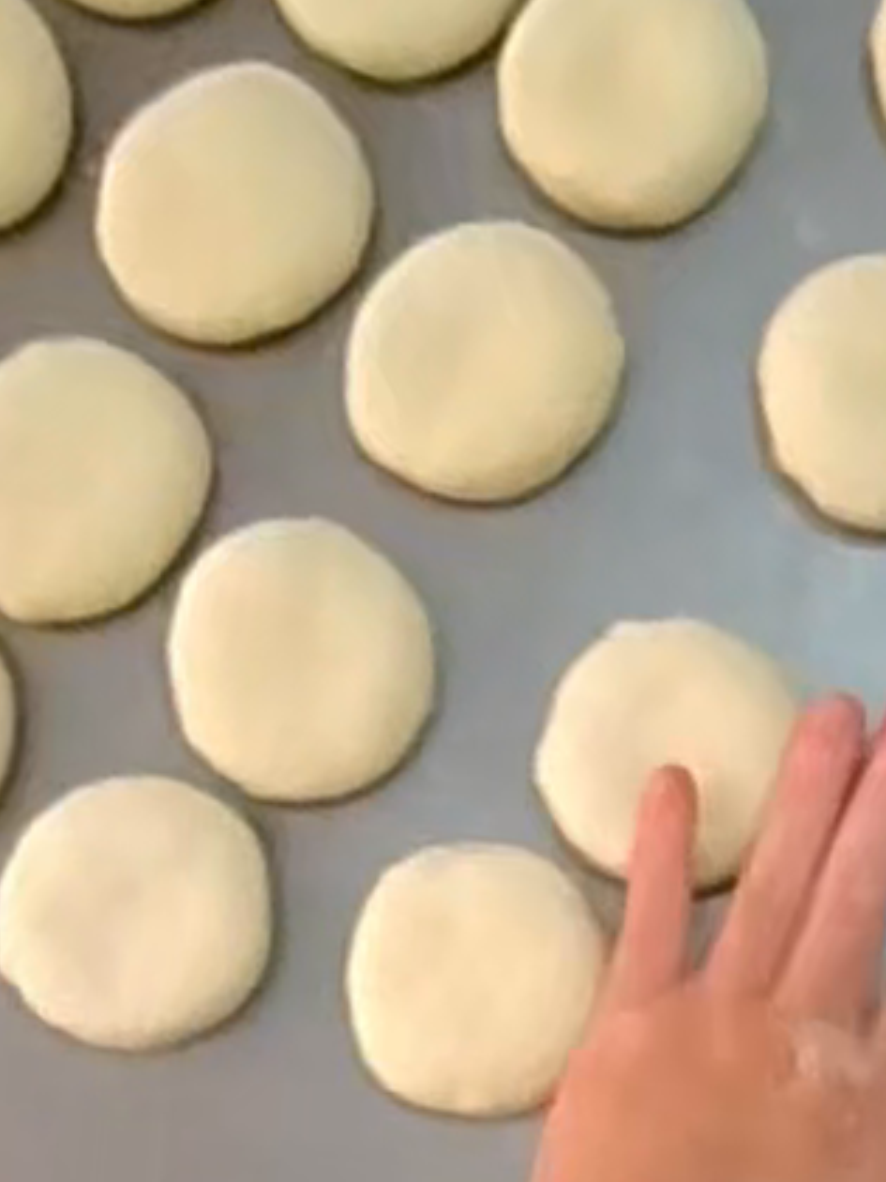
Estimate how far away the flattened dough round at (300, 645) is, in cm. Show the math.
Edges: (300, 517), (300, 805)
Real size ≈ 7.3 cm
Size in pixels = 805 - 517 = 288 px
Focal length ≈ 2220 px
Depth = focal length × real size / size in pixels = 2220 × 7.3 / 288 = 56.3 cm
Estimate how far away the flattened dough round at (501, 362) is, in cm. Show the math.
Edges: (487, 220), (487, 506)
Real size ≈ 7.3 cm
Size in pixels = 506 - 220 = 286 px
Depth = focal length × real size / size in pixels = 2220 × 7.3 / 286 = 56.7 cm
